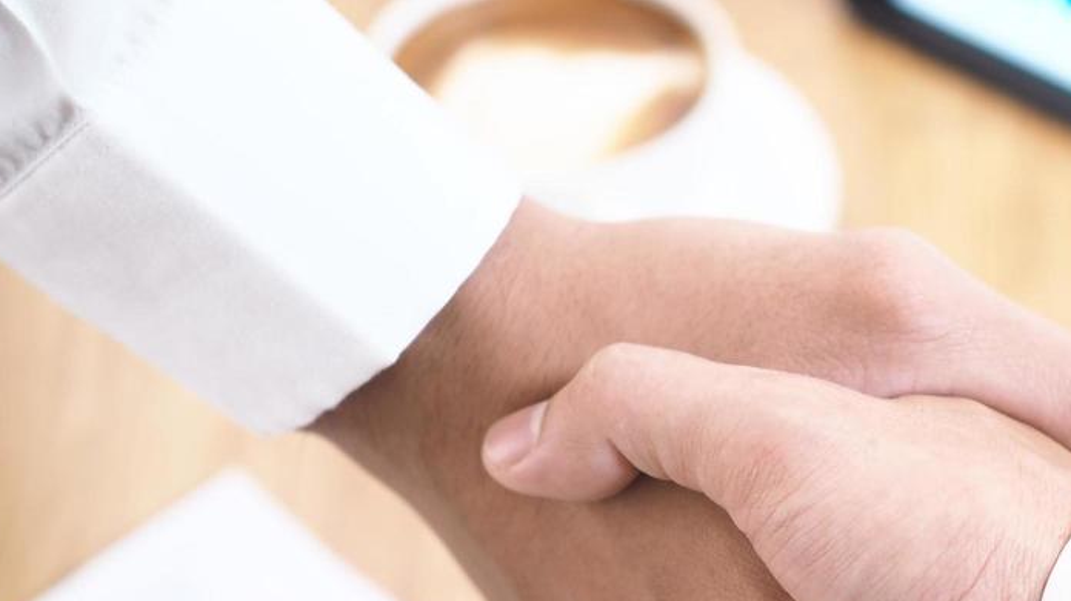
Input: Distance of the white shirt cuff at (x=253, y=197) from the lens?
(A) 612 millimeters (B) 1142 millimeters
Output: A
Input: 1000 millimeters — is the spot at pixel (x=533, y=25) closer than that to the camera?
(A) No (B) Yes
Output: B
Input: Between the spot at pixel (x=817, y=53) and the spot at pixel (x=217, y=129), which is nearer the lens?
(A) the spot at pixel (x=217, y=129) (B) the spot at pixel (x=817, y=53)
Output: A
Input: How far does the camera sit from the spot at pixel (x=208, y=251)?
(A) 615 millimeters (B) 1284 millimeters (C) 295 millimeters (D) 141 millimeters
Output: A
